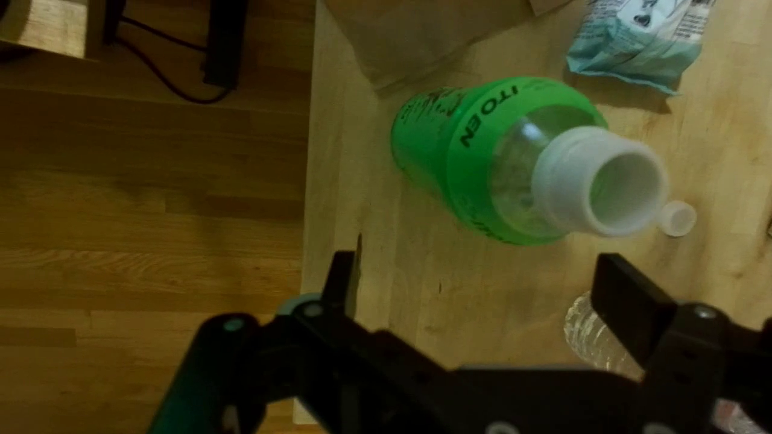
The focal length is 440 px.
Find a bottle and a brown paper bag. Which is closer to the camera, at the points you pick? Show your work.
Bottle: pixel (505, 145), depth ≈ 14.5 cm
Brown paper bag: pixel (406, 34), depth ≈ 28.0 cm
Compare the depths: 14.5 < 28.0
Answer: bottle
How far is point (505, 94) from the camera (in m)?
0.153
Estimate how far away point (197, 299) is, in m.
1.258
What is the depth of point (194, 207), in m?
1.186
